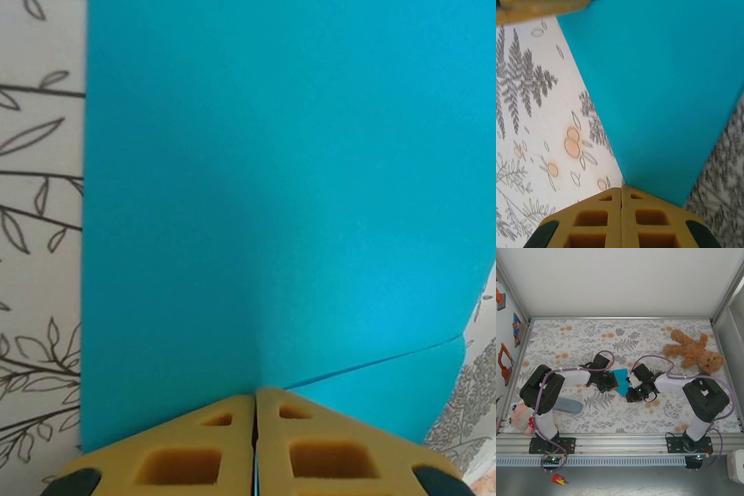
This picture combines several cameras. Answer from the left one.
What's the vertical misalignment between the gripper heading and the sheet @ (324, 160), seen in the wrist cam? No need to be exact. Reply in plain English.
Should be 5 centimetres up.
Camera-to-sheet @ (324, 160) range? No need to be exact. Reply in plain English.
That's 8 centimetres.
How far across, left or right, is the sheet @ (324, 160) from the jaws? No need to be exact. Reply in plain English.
My estimate is 1 centimetre to the right.
